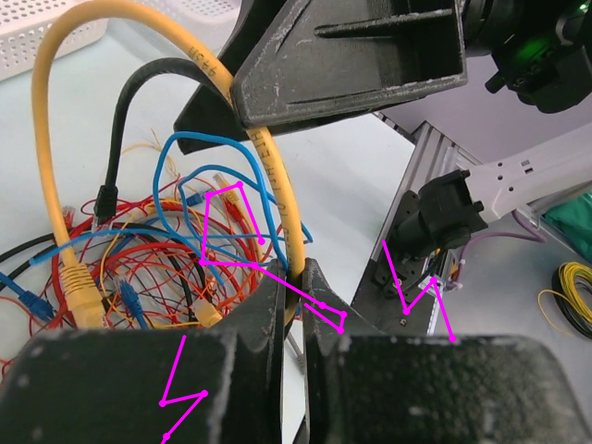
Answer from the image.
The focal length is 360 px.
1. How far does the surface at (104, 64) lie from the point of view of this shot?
19.9 inches
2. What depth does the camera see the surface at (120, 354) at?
1.3 inches
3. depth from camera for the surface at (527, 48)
8.4 inches
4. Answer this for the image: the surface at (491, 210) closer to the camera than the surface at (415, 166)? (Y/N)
Y
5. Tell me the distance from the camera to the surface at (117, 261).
15.1 inches
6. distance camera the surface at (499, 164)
17.0 inches
